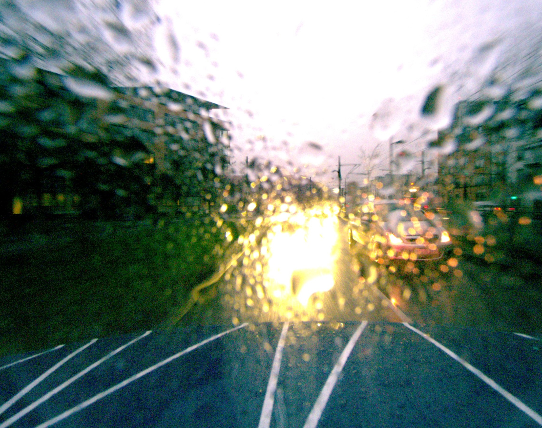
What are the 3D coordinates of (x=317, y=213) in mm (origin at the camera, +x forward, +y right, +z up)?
(26196, 5582, 68)

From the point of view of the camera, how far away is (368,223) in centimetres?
662

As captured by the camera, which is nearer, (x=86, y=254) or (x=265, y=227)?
(x=86, y=254)

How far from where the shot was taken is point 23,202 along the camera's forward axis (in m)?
31.0

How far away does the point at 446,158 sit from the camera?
5158cm

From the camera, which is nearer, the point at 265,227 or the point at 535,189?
the point at 265,227

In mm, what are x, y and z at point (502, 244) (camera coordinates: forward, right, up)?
(5106, 5554, -724)

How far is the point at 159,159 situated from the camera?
40417mm

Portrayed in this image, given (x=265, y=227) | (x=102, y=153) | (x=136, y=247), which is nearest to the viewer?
(x=136, y=247)

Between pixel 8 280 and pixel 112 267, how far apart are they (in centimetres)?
167

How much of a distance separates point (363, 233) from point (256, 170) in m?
39.7

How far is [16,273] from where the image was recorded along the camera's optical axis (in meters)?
5.50

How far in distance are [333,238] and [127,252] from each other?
8014mm

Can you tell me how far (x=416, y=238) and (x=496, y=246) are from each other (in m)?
2.54

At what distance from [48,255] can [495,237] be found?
41.7ft

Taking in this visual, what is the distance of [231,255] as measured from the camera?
7181 millimetres

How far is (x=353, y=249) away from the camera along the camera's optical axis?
7.86 metres

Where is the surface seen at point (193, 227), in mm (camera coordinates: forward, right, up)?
(15420, -4912, -841)

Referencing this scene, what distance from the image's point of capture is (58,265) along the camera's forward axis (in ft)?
19.9

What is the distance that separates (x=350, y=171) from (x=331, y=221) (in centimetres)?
1512

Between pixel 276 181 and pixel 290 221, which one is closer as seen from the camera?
pixel 290 221

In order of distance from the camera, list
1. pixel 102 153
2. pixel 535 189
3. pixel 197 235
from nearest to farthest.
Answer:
pixel 197 235, pixel 102 153, pixel 535 189

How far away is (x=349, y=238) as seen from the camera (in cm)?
843
